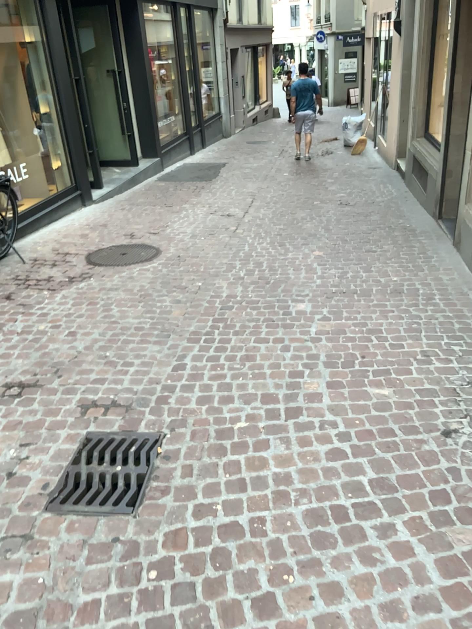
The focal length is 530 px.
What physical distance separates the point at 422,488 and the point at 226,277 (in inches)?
109

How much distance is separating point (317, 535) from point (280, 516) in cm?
16

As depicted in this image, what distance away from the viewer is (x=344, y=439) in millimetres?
2383

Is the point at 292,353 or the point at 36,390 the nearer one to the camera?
the point at 36,390

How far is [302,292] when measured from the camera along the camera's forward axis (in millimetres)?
4078

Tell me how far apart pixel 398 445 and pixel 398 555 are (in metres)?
0.60

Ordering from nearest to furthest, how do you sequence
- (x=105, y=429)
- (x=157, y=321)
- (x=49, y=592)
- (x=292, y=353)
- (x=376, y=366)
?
(x=49, y=592) → (x=105, y=429) → (x=376, y=366) → (x=292, y=353) → (x=157, y=321)

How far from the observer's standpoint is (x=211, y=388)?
9.48ft

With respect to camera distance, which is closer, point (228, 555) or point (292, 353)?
point (228, 555)

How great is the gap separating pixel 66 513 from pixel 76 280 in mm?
2806

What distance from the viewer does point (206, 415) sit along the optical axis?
105 inches

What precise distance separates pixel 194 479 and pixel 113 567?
51 cm

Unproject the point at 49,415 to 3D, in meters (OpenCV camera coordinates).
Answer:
(-0.97, 0.56, 2.74)

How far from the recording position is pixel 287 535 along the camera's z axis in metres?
1.90

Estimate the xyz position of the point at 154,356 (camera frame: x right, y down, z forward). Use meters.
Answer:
(-0.50, 0.30, 3.27)

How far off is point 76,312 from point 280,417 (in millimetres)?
2034

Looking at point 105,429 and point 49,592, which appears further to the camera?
point 105,429

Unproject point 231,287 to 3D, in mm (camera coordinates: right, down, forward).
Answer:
(-31, -164, 4293)

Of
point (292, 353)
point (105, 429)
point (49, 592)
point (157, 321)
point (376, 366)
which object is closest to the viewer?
point (49, 592)

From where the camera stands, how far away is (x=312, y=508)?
2.02 meters

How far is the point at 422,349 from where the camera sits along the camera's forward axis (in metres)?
3.09

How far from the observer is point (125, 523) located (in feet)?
6.70

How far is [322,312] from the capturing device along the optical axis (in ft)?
12.2
